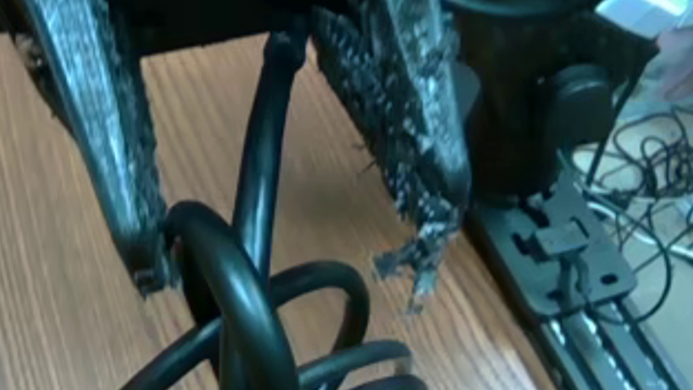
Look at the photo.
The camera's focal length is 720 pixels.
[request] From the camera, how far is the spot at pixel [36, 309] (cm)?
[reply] 38.6 centimeters.
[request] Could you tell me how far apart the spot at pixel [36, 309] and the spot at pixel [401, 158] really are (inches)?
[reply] 13.5 inches.
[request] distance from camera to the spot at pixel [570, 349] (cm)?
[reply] 40.4 centimeters.
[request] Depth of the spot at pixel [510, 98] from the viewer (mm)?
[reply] 362 millimeters.
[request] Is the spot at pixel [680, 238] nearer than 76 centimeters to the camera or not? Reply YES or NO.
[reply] NO.
